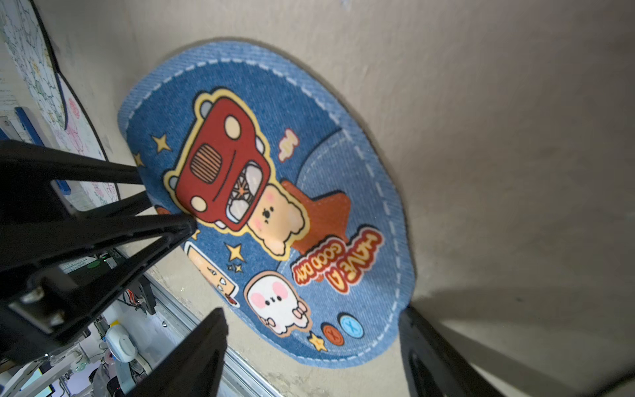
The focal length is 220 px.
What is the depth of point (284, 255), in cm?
11.5
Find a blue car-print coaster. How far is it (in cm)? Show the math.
Location: (254, 154)
Opposite edges: (182, 53), (381, 353)
Size in the image = sqrt((381 - 182)**2 + (353 - 53)**2) = 360 px
Actual size ~ 15.6 cm
Depth = focal length * actual size / size in the image = 220 * 15.6 / 360 = 9.5 cm
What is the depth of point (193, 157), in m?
0.12
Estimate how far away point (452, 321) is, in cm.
7.9
